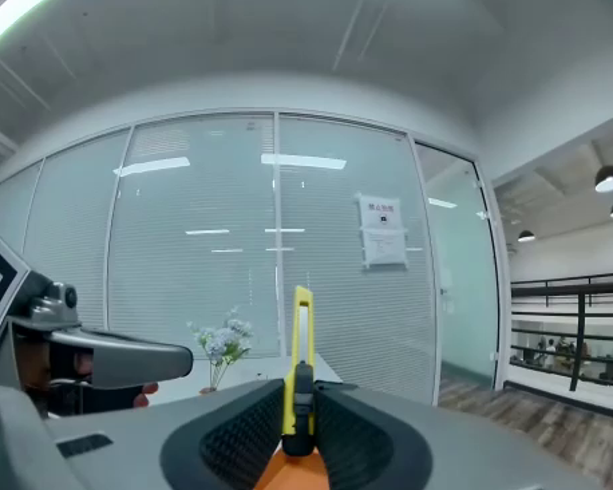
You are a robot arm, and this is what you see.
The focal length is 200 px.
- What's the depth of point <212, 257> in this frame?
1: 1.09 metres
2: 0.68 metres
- 1: 1.09 metres
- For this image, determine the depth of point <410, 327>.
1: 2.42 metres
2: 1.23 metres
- 2: 1.23 metres
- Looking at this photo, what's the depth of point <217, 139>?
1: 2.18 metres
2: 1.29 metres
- 2: 1.29 metres
